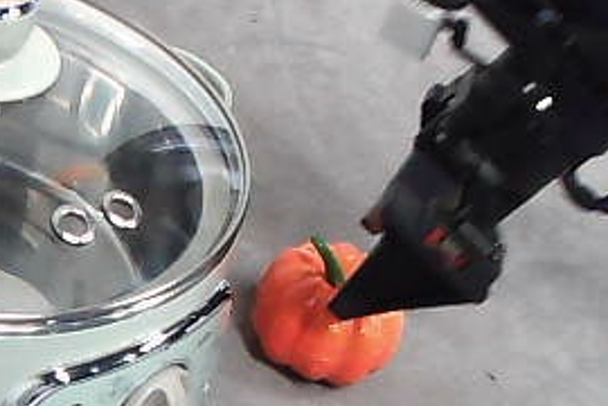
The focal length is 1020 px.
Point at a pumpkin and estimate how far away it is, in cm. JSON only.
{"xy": [325, 348], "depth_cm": 53.1}
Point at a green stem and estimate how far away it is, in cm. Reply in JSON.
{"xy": [334, 271], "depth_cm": 53.1}
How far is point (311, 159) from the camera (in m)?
0.722
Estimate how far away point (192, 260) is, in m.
0.391
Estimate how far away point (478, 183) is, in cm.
46.7
